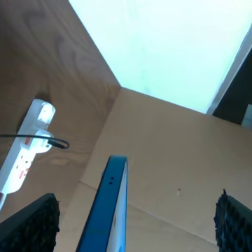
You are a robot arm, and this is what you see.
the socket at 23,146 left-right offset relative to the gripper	9.2 in to the left
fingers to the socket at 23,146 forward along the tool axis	12.4 in
